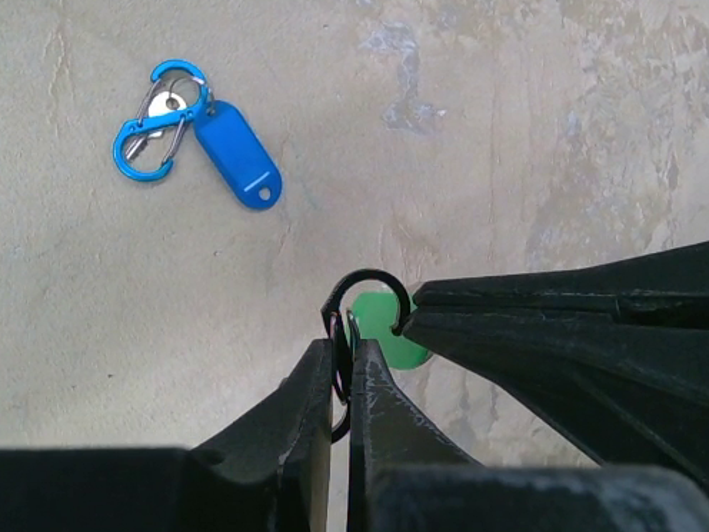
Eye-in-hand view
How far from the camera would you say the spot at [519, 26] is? Somewhere near 30.9 centimeters.
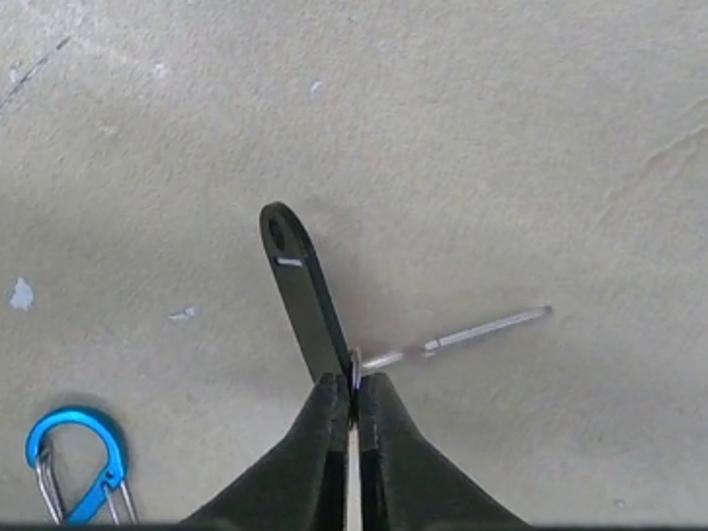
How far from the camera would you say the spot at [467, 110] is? Somewhere near 16.8 centimeters.
